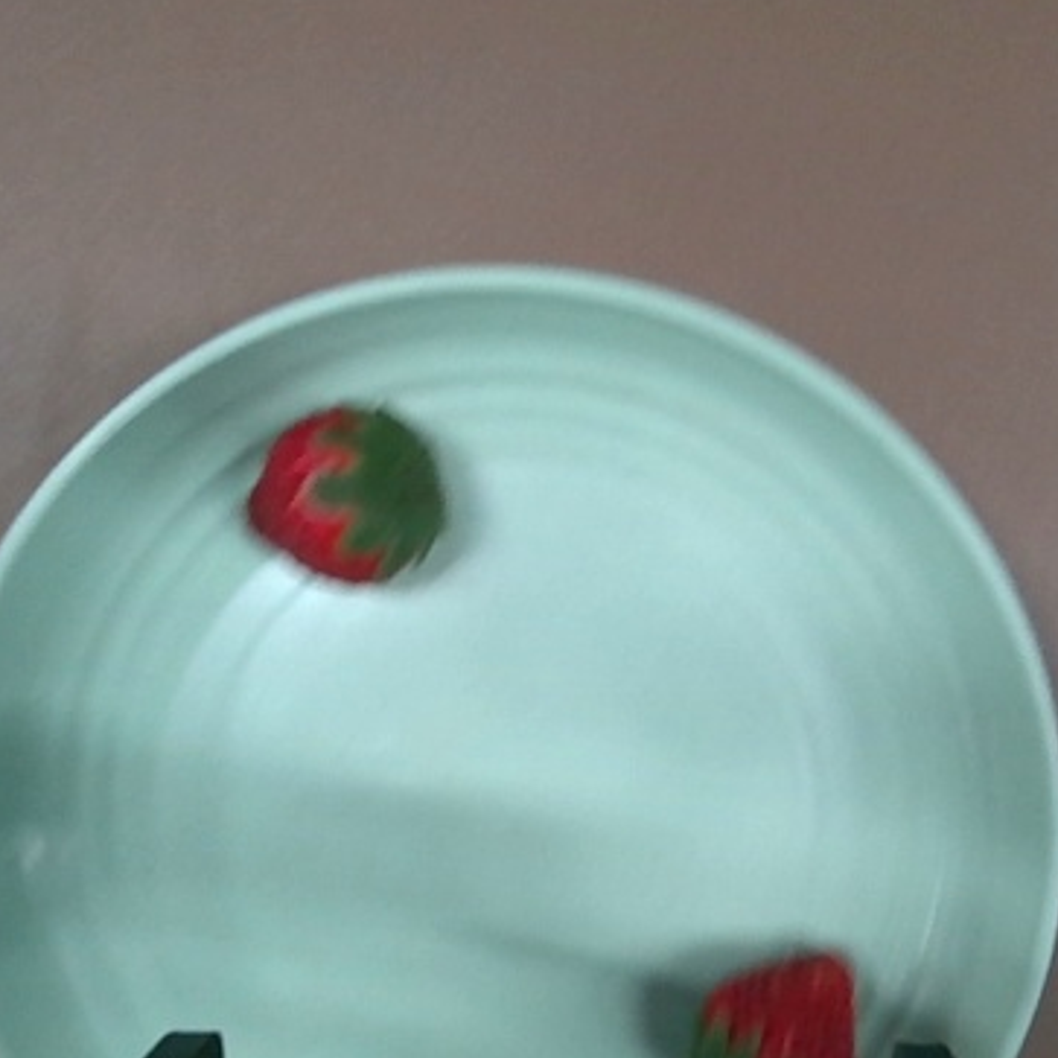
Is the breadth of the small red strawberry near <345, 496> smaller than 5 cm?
yes
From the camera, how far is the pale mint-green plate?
21.9 cm, roughly.
